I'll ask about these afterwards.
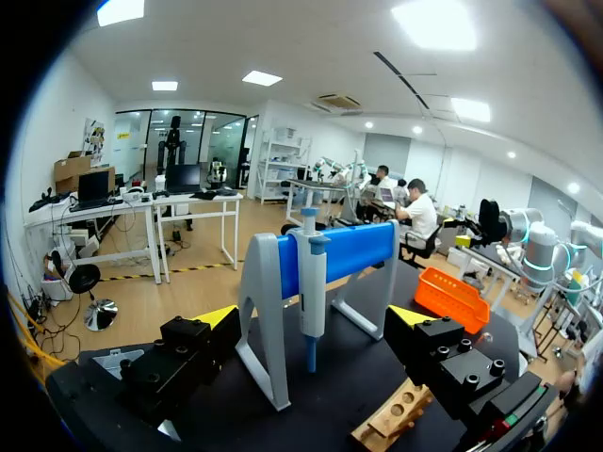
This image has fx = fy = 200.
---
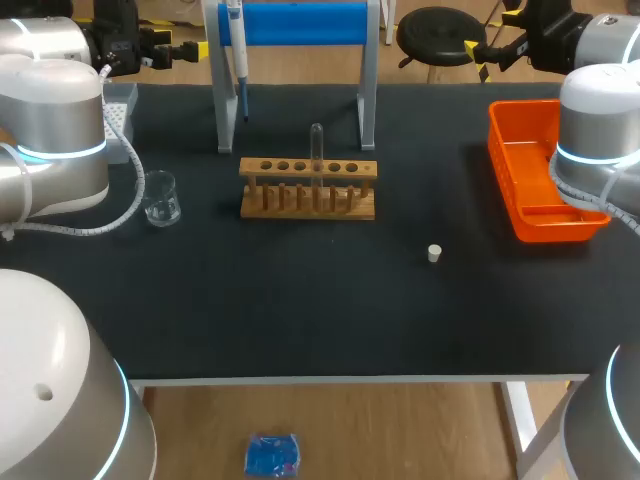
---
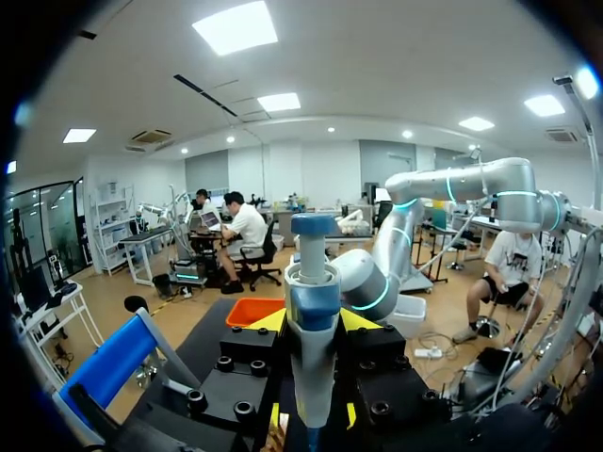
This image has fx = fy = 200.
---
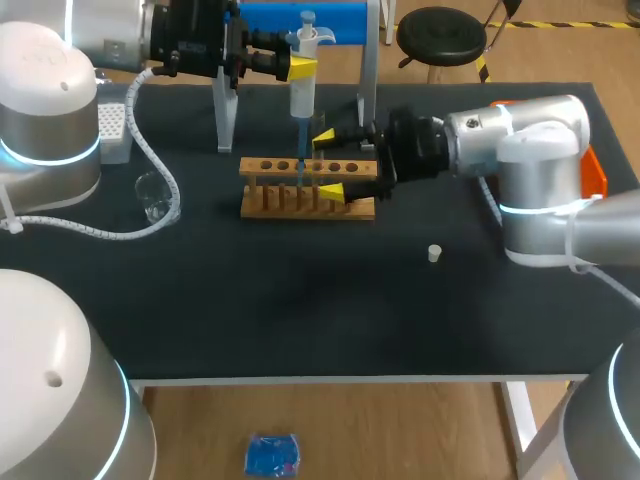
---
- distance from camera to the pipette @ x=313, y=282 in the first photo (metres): 0.2
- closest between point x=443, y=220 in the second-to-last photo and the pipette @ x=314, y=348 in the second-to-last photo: pipette @ x=314, y=348 in the second-to-last photo
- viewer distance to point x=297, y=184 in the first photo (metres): 3.2
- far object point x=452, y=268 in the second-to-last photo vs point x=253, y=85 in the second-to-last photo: point x=452, y=268 in the second-to-last photo
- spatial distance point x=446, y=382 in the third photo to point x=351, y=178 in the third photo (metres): 5.0
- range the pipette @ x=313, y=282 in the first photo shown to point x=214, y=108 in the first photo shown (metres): 5.8
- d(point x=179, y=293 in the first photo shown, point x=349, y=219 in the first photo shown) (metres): 2.5
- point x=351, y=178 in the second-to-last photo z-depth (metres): 5.2
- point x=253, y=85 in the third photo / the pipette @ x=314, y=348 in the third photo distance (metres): 2.8
